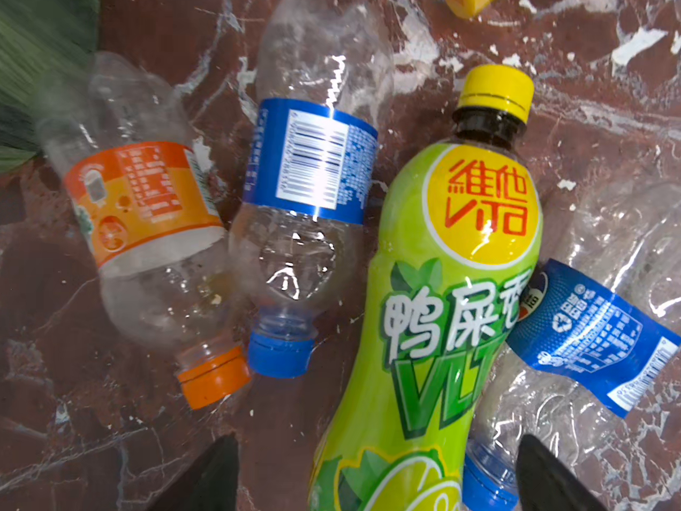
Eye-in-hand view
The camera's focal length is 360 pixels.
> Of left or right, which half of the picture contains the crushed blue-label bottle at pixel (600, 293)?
right
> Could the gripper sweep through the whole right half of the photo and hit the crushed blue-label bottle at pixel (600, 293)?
yes
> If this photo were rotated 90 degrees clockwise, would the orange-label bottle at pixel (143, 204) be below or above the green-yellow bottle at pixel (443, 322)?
above
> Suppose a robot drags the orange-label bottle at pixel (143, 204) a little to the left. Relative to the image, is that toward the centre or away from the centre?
away from the centre
